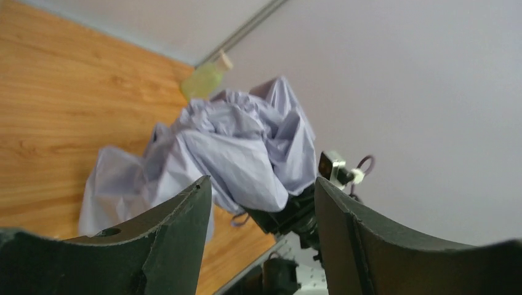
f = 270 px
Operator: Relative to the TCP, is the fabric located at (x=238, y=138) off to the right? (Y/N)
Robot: N.
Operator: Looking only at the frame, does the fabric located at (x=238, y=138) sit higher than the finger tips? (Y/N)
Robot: Y.
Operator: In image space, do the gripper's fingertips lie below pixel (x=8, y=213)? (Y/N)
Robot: N.
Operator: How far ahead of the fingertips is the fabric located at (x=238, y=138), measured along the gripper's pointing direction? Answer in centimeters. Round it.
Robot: 12 centimeters.
